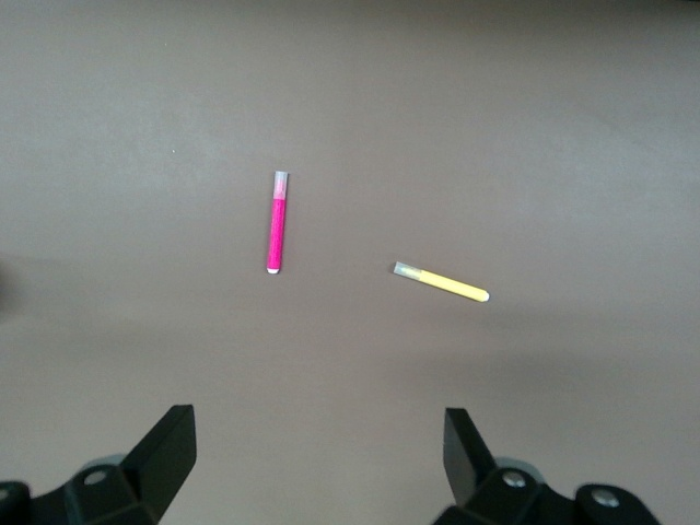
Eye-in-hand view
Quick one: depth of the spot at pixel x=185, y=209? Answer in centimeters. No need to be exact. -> 56
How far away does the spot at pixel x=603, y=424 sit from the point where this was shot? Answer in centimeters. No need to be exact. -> 60
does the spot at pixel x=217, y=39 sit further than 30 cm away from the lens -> yes
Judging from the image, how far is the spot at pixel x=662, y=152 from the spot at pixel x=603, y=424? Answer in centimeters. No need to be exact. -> 38
